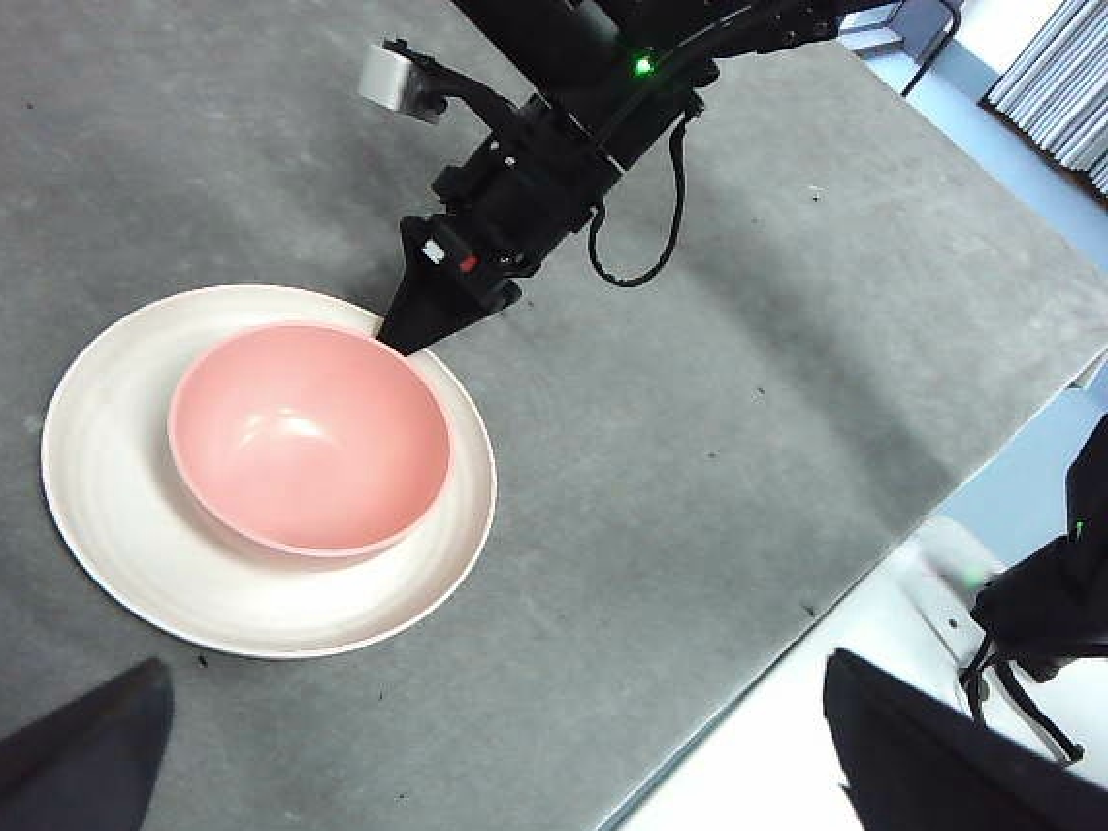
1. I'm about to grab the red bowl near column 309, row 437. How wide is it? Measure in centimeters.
Width-wise, the red bowl near column 309, row 437 comes in at 12.8 cm.
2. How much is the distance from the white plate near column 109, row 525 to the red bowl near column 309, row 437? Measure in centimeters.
Going straight from the white plate near column 109, row 525 to the red bowl near column 309, row 437 covers 10.2 cm.
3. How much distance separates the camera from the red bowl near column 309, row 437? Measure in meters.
The distance from the camera to the red bowl near column 309, row 437 is 0.437 m.
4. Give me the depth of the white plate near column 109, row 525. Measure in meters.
Measured from the camera, the white plate near column 109, row 525 is 0.376 m away.
